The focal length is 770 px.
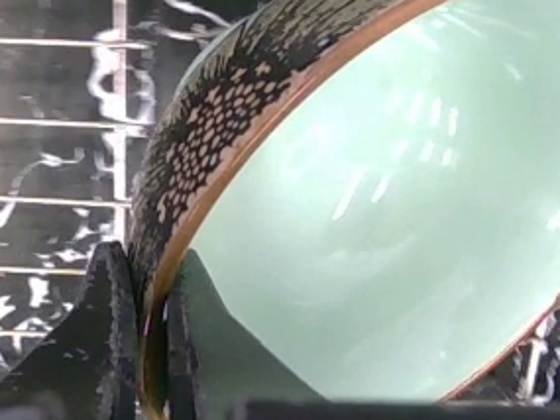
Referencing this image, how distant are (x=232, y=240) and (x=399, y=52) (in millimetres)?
54

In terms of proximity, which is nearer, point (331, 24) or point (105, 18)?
point (331, 24)

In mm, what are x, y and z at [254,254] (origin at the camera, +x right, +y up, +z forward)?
(-6, -10, 178)

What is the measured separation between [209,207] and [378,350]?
0.10 m

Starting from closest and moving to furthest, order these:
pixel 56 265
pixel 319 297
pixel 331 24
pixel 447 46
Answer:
1. pixel 331 24
2. pixel 447 46
3. pixel 319 297
4. pixel 56 265

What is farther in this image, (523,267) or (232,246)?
(523,267)

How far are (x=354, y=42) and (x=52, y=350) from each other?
5.8 cm

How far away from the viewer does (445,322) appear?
0.649ft

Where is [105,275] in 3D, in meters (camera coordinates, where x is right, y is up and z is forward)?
(-0.028, -0.011, 0.122)

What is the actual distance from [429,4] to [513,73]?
0.07 metres

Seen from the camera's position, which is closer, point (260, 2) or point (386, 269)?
point (386, 269)

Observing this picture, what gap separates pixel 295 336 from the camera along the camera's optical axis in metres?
0.19

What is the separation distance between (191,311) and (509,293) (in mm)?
113

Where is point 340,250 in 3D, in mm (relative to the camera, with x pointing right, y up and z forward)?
(14, -9, 190)

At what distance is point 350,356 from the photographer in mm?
192

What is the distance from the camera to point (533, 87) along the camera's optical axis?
0.564 feet

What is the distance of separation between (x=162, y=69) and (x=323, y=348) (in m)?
0.14

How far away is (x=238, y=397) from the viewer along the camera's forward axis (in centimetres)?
7.9

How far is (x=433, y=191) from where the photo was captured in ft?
0.62

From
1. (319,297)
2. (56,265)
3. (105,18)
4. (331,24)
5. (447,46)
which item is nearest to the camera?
(331,24)

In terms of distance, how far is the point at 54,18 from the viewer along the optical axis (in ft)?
0.91

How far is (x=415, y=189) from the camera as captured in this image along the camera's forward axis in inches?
7.45

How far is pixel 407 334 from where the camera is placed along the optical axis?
197 mm
